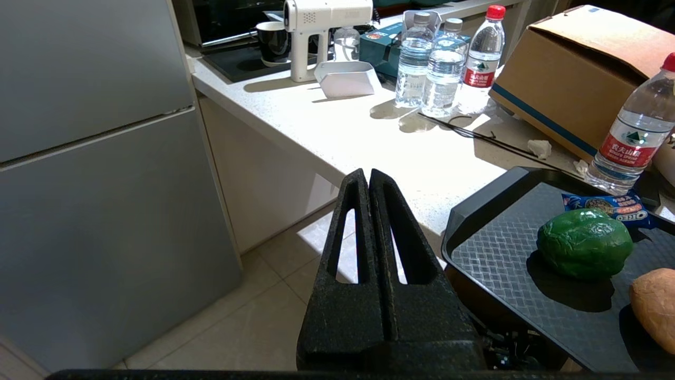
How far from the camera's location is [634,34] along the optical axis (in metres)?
0.601

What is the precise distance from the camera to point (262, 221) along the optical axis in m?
1.402

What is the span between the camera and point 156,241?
39.14 inches

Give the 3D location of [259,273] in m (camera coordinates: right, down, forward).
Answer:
(-0.331, 0.347, 1.412)

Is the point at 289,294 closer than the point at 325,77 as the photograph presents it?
No

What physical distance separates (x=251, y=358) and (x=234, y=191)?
585 mm

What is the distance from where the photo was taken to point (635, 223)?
18.90 inches

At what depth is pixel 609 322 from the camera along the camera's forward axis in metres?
0.377

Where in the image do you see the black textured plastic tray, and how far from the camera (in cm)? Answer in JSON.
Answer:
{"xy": [506, 247], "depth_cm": 45.3}

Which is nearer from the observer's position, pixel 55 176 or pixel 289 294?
pixel 55 176

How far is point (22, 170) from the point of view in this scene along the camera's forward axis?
0.704 meters

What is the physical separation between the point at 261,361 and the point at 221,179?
25.08 inches

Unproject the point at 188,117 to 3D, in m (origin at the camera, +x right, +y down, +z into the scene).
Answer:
(-0.393, -0.188, 0.885)

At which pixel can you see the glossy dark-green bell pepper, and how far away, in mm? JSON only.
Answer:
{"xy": [584, 250], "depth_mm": 401}

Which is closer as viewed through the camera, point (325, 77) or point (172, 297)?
point (325, 77)

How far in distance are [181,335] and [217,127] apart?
762mm

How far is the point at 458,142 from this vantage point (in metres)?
0.663

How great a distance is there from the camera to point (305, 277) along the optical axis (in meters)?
1.406

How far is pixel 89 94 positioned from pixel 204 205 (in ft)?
1.418
